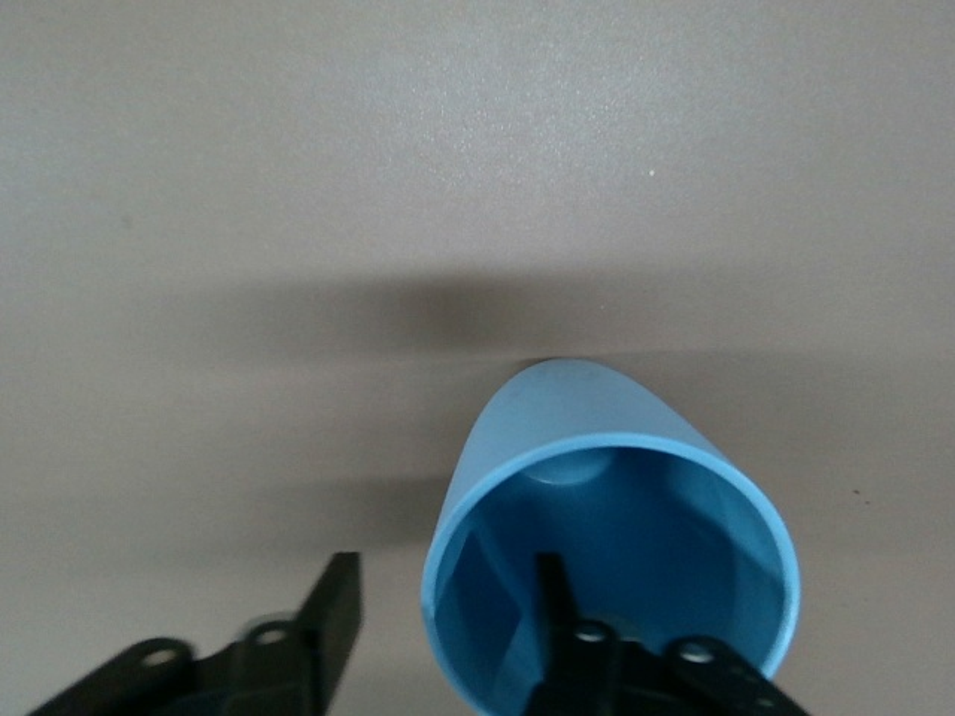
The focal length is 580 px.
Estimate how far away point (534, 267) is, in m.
0.20
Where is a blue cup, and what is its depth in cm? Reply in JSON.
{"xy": [578, 466], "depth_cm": 22.4}
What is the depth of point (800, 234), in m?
0.20
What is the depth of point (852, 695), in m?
0.25
